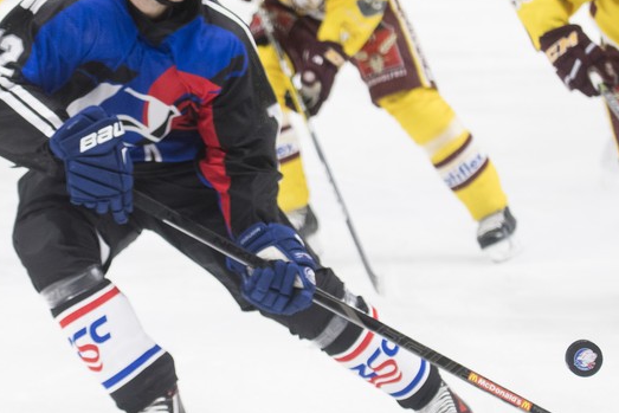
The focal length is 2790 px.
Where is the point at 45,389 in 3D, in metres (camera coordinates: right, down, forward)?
(-0.57, 0.40, 6.04)

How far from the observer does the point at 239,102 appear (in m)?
5.15

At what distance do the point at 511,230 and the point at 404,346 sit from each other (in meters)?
3.13

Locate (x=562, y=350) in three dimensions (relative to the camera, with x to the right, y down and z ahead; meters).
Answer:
(0.59, 0.34, 6.51)

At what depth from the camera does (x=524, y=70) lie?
12.8 metres

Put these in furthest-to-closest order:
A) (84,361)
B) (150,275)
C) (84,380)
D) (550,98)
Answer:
(550,98), (150,275), (84,380), (84,361)

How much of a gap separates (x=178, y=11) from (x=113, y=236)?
0.45 m

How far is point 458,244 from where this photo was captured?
8399 mm

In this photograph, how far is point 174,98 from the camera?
5152mm

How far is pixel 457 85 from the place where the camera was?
40.0ft

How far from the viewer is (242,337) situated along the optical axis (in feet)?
21.9

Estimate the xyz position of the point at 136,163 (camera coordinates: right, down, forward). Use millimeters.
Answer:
(-330, -82, 5339)

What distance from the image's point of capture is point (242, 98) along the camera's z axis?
5.14m

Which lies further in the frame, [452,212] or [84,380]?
[452,212]

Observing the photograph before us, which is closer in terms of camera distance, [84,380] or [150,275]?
[84,380]

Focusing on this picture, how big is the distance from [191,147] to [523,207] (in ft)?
12.3

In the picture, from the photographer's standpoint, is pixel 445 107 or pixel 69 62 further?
pixel 445 107

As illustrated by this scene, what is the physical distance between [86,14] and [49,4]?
0.23ft

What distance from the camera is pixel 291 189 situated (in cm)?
807

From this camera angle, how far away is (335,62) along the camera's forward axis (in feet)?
25.5

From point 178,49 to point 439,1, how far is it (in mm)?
10974

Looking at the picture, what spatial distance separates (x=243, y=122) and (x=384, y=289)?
244 centimetres

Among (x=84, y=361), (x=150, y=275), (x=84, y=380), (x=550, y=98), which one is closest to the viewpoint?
(x=84, y=361)
